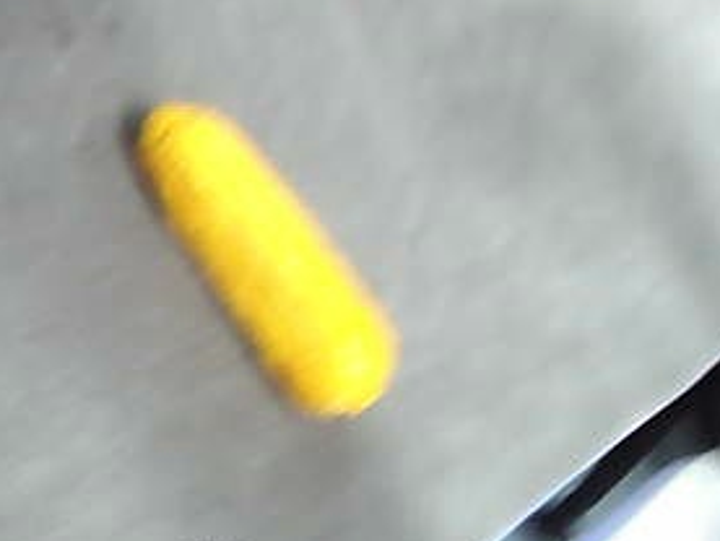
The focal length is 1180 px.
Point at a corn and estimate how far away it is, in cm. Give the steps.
Position in the image: (318, 334)
Endpoints: (154, 113), (371, 402)
Size in the image = √((371 - 154)² + (402 - 113)²) = 361 px
Actual size ≈ 13.5 cm
Distance from the camera = focal length × actual size / size in the image = 1180 × 13.5 / 361 = 44.1 cm
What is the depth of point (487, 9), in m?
0.62
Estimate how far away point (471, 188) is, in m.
0.56
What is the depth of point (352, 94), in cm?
53.4
